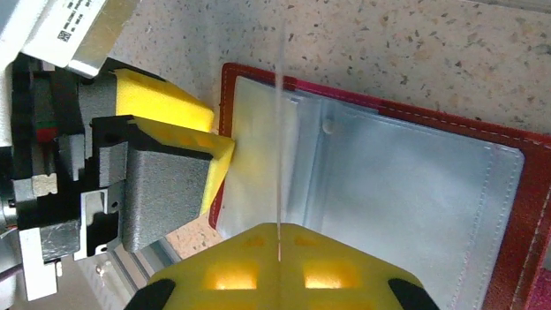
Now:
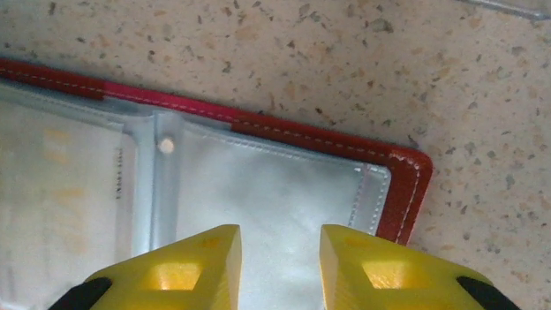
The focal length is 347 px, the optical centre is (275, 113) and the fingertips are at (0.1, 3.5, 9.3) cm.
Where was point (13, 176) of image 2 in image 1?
[242, 143]
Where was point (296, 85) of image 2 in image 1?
[459, 96]
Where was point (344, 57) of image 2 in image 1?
[506, 76]
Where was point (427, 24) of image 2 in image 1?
out of view
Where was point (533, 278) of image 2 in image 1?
out of view
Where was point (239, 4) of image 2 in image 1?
[419, 34]
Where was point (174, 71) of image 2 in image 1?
[364, 82]
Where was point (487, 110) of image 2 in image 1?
out of view
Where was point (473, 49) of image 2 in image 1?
out of view
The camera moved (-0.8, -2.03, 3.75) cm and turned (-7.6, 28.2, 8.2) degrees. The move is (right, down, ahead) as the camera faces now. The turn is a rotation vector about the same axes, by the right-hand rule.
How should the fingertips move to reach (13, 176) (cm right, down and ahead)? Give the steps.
In image 1: (242, 143)
Lens distortion: small
With the camera's turn undone = (242, 143) rotated by (7.6, -28.2, -8.2) degrees = (48, 117)
Disparity in y = 117 - 176 = -59 px
Pixels from centre = 117 - 113 = 4 px
Depth = (focal length * move down - pixels from centre * move ahead) / disparity = (347 * (-2.03) - 4 * 3.75) / (-59) = (-704.41 - 15) / (-59) = -719.41 / (-59) = 12.2 cm
Right of the camera = (x - centre x) * depth / focal length = (13 - 275) * 12.2 / 347 = -9.2 cm
Down from the camera = (y - centre y) * depth / focal length = (176 - 113) * 12.2 / 347 = 2.2 cm
From the fingertips = (right, down, depth) - fingertips = (-9.2, 2.2, 12.2) - (0.1, 3.5, 9.3) = (-9.3, -1.3, 2.9) cm
Between the fingers? no
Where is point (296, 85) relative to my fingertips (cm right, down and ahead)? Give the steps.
In image 1: (459, 96)
Lens distortion: small
With the camera's turn undone = (459, 96) rotated by (7.6, -28.2, -8.2) degrees = (268, 41)
Disparity in y = 41 - 85 = -44 px
Pixels from centre = 41 - 113 = -72 px
Depth = (focal length * move down - pixels from centre * move ahead) / disparity = (347 * (-2.03) - (-72) * 3.75) / (-44) = (-704.41 - (-270)) / (-44) = -434.41 / (-44) = 9.9 cm
Right of the camera = (x - centre x) * depth / focal length = (296 - 275) * 9.9 / 347 = 0.6 cm
Down from the camera = (y - centre y) * depth / focal length = (85 - 113) * 9.9 / 347 = -0.8 cm
From the fingertips = (right, down, depth) - fingertips = (0.6, -0.8, 9.9) - (0.1, 3.5, 9.3) = (0.5, -4.3, 0.6) cm
Between the fingers? no
